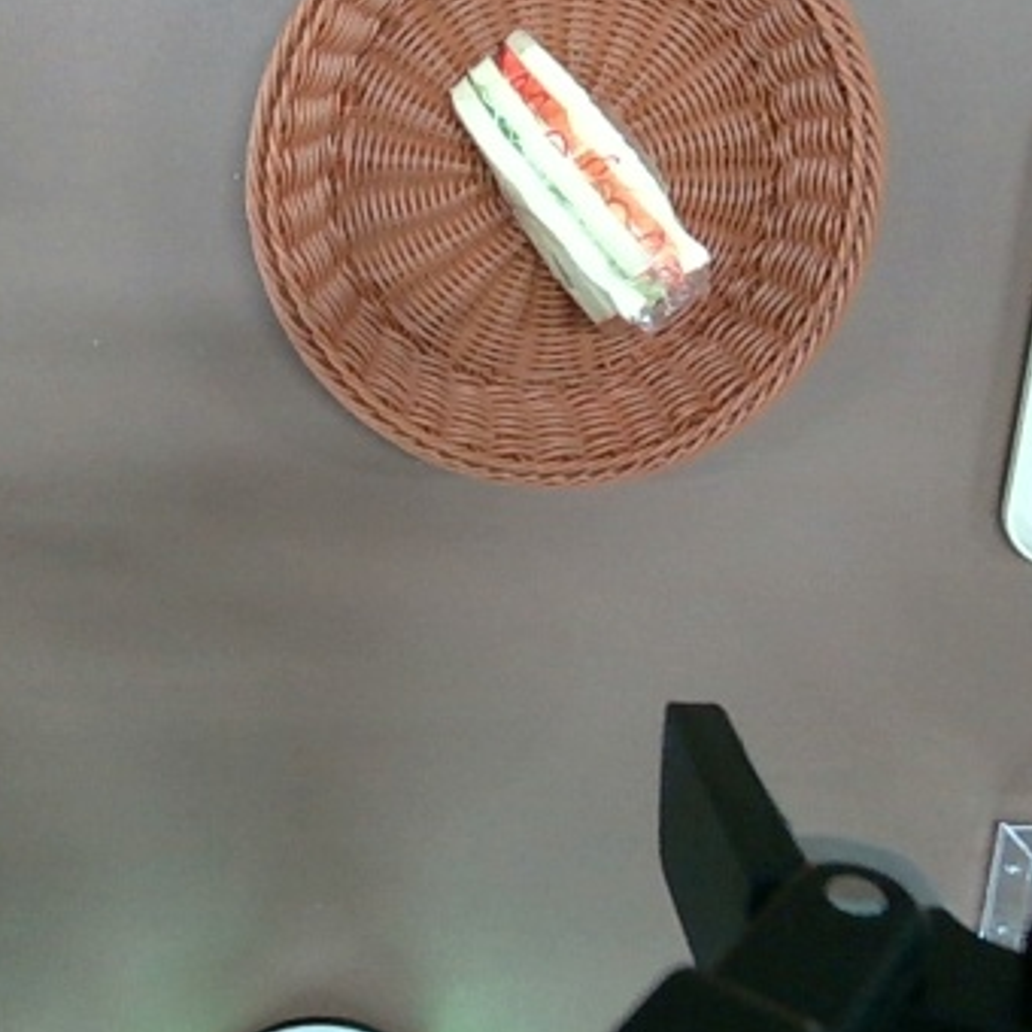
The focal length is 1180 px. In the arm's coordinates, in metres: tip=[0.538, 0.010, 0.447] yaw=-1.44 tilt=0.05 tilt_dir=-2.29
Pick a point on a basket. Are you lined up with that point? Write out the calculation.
Basket: pixel (347, 271)
Going straight down, the gripper lands at: (355, 276)
Offset right in the image ≈ -0.004 m
Offset up in the image ≈ 0.003 m
Image right, in the arm's axes = (cos(yaw), sin(yaw)) = (cos(-1.44), sin(-1.44)) = (0.130, -0.991)
Image up, in the arm's axes = (-sin(yaw), cos(yaw)) = (0.991, 0.130)
Move = offset right · image right + offset up · image up = -0.004 · (0.130, -0.991) + 0.003 · (0.991, 0.130) = (0.002, 0.004) m
New position = tip + move = (0.538, 0.010) + (0.002, 0.004) = (0.540, 0.014) m
Distance to move = √(0.002² + 0.004²) = 0.004 m
Lined up (within 0.02 m)? 0.004 < 0.02, so yes
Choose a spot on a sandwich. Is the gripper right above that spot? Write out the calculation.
Sandwich: pixel (578, 177)
Going straight down, the gripper lands at: (355, 276)
Offset right in the image ≈ 0.097 m
Offset up in the image ≈ 0.052 m
Image right, in the arm's axes = (cos(yaw), sin(yaw)) = (cos(-1.44), sin(-1.44)) = (0.130, -0.991)
Image up, in the arm's axes = (-sin(yaw), cos(yaw)) = (0.991, 0.130)
Move = offset right · image right + offset up · image up = 0.097 · (0.130, -0.991) + 0.052 · (0.991, 0.130) = (0.064, -0.089) m
New position = tip + move = (0.538, 0.010) + (0.064, -0.089) = (0.602, -0.079) m
Distance to move = √(0.064² + (-0.089)²) = 0.110 m
Lined up (within 0.02 m)? 0.110 ≥ 0.02, so no
